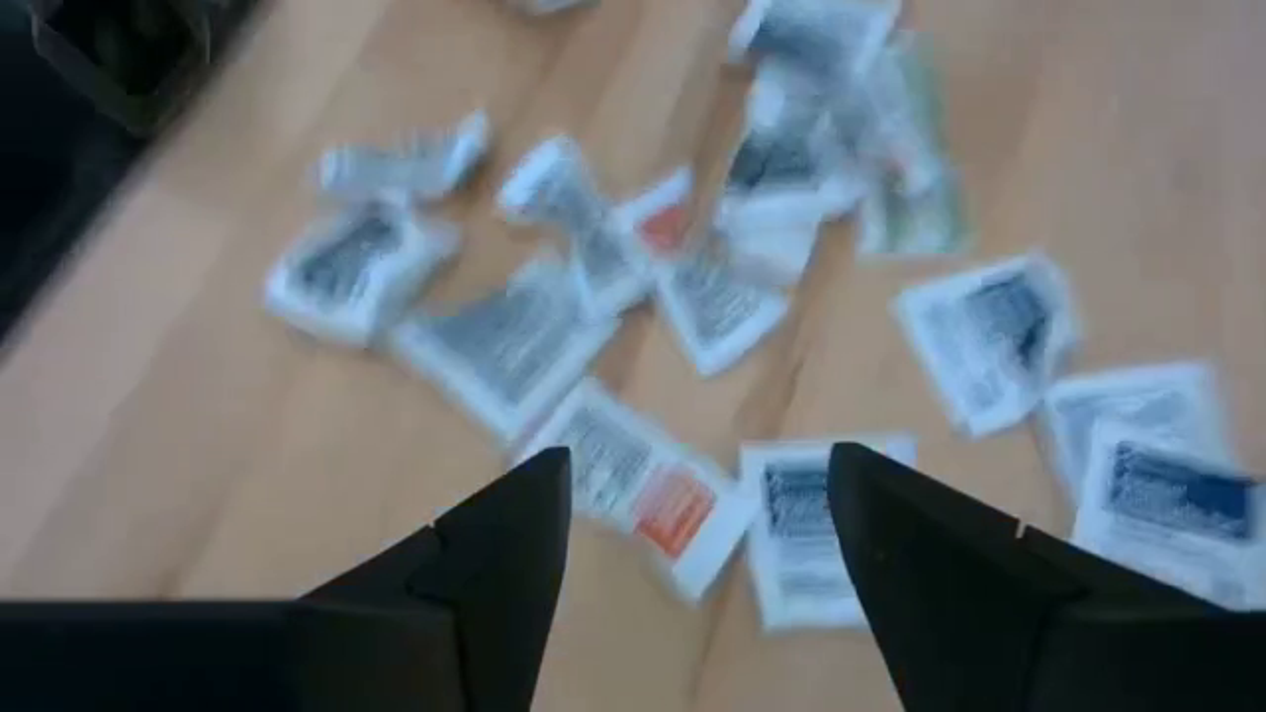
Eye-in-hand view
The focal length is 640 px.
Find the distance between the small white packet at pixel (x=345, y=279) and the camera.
From where the picture was taken, the small white packet at pixel (x=345, y=279) is about 19.4 cm away.
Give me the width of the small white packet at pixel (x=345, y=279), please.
The estimated width of the small white packet at pixel (x=345, y=279) is 4.8 cm.
